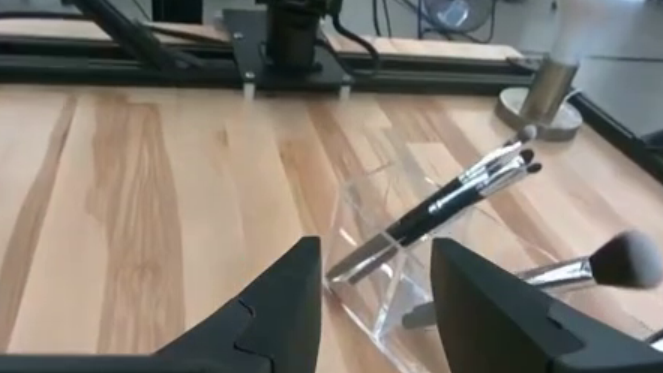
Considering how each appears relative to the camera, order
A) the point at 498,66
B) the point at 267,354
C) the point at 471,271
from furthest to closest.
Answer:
the point at 498,66, the point at 471,271, the point at 267,354

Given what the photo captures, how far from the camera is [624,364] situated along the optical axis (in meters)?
0.048

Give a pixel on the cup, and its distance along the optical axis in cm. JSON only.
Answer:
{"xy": [396, 279], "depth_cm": 31.4}

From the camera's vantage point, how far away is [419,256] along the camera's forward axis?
31.4 cm

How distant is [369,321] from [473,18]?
3.277 m

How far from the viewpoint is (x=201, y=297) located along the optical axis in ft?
0.989

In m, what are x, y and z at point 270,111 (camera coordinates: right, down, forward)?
(-0.061, -0.076, 0.491)

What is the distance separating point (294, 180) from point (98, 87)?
226 millimetres

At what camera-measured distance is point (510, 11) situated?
156.46 inches

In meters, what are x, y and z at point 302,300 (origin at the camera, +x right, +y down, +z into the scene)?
(-0.005, 0.018, 0.076)

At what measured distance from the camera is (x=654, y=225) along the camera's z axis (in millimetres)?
447

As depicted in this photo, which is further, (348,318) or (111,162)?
(111,162)

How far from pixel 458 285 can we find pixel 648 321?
340 millimetres

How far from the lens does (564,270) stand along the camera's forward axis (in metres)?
0.247

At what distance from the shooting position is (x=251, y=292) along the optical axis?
0.078 m

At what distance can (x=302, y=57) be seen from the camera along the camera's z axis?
52.4cm

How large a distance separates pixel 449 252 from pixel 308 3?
1.444ft
